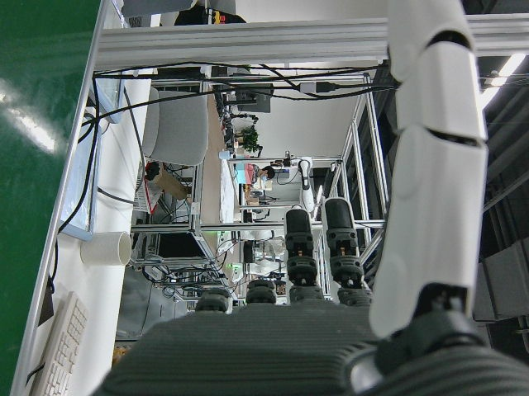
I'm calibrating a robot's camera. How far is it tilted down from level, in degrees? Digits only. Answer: 0
